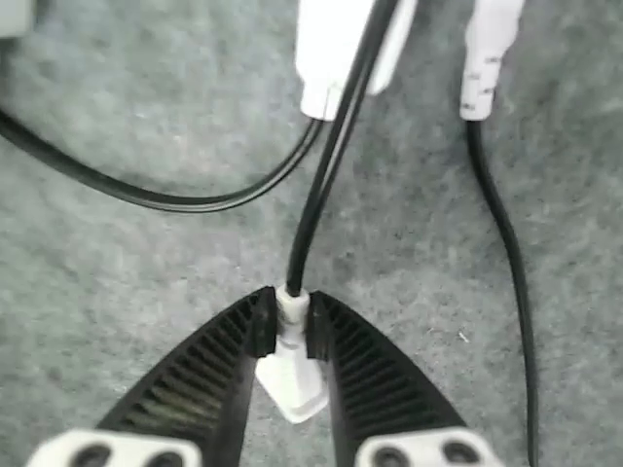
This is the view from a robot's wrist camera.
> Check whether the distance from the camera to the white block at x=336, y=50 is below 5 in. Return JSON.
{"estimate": true}
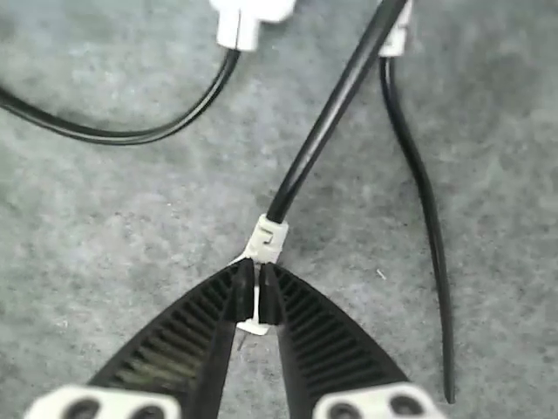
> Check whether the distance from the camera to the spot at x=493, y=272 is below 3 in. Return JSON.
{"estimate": false}
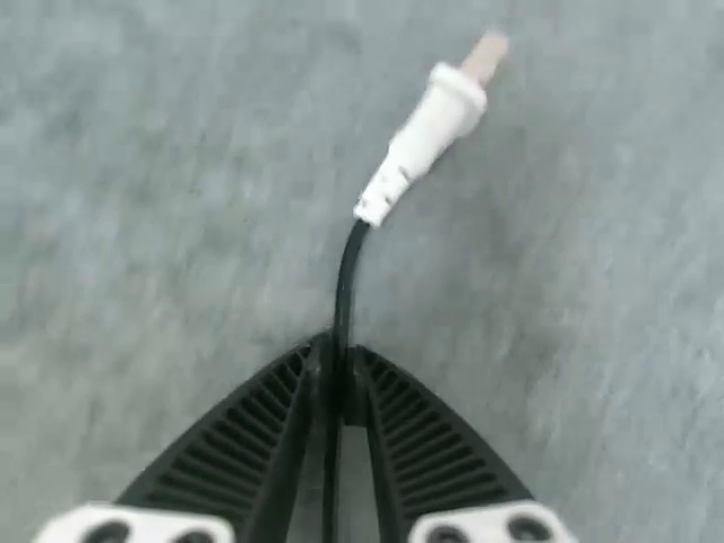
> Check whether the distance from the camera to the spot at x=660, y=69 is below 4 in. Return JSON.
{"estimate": false}
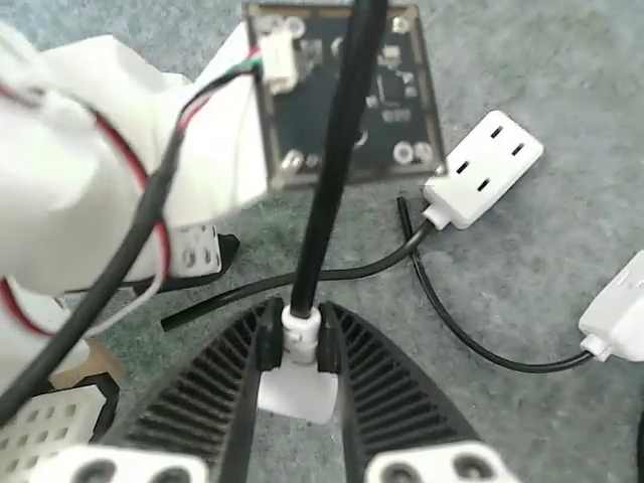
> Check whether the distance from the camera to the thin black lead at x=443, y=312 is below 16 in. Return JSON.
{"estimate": true}
